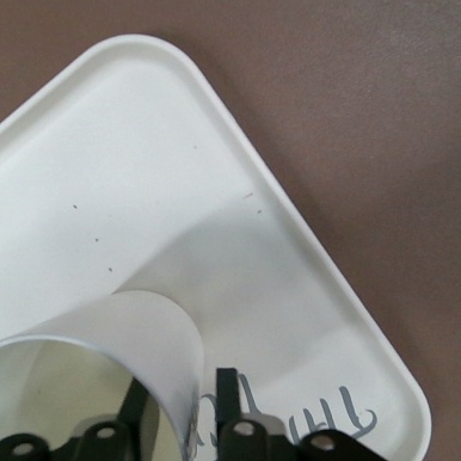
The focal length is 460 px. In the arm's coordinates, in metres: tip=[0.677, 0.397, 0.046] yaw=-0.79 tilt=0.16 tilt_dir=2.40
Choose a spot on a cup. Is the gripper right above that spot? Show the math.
Cup: pixel (62, 373)
Where the gripper would land: (191, 378)
Gap right in the picture ≈ -0.056 m
Gap up in the picture ≈ -0.004 m
Picture right, in the arm's axes = (cos(yaw), sin(yaw)) = (cos(-0.79), sin(-0.79)) = (0.704, -0.710)
Picture up, in the arm's axes = (-sin(yaw), cos(yaw)) = (0.710, 0.704)
Move = gap right × picture right + gap up × picture up = -0.056 × (0.704, -0.710) + (-0.004) × (0.710, 0.704) = (-0.042, 0.037) m
Target = tip + move = (0.677, 0.397) + (-0.042, 0.037) = (0.635, 0.434) m
Length of the move = √((-0.042)² + 0.037²) = 0.056 m
Lined up (within 0.02 m)? 0.056 ≥ 0.02, so no
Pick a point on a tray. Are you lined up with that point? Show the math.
Tray: pixel (123, 180)
Where the gripper would land: (191, 378)
Gap right in the picture ≈ -0.035 m
Gap up in the picture ≈ 0.074 m
Picture right, in the arm's axes = (cos(yaw), sin(yaw)) = (cos(-0.79), sin(-0.79)) = (0.704, -0.710)
Picture up, in the arm's axes = (-sin(yaw), cos(yaw)) = (0.710, 0.704)
Move = gap right × picture right + gap up × picture up = -0.035 × (0.704, -0.710) + 0.074 × (0.710, 0.704) = (0.028, 0.077) m
Target = tip + move = (0.677, 0.397) + (0.028, 0.077) = (0.705, 0.474) m
Length of the move = √(0.028² + 0.077²) = 0.082 m
Lined up (within 0.02 m)? 0.082 ≥ 0.02, so no
